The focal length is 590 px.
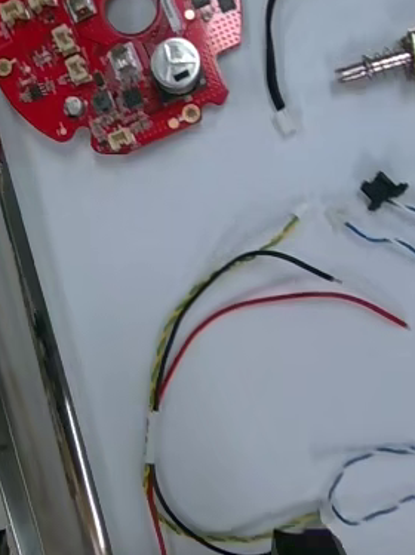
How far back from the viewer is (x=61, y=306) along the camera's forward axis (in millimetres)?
232

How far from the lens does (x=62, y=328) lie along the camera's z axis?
0.768ft

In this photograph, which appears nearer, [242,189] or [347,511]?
[242,189]

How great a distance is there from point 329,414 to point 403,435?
0.028 m

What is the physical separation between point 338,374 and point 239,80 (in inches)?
4.46

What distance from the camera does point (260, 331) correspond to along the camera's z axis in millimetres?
225

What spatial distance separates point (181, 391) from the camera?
23.4 cm

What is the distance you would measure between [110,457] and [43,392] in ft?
0.133

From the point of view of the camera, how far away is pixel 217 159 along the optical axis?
0.212 meters

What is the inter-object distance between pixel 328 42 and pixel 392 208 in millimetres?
61

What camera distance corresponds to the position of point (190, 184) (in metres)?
0.215

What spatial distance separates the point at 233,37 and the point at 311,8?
0.027m

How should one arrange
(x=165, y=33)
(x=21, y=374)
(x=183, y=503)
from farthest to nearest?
(x=183, y=503) → (x=21, y=374) → (x=165, y=33)

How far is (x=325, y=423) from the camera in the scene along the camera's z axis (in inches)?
9.09

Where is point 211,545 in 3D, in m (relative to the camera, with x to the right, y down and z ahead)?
(0.001, 0.112, 0.248)

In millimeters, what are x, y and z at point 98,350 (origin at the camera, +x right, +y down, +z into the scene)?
(-44, 30, 234)

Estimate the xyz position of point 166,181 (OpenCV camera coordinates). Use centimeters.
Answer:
(-1.5, -3.5, 21.6)

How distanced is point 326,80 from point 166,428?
14.4cm

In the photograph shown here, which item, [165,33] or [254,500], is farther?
[254,500]

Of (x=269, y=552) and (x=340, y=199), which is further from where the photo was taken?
(x=269, y=552)

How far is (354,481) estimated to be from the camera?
235 mm

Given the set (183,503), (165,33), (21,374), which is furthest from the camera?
(183,503)

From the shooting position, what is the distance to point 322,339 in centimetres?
22.3
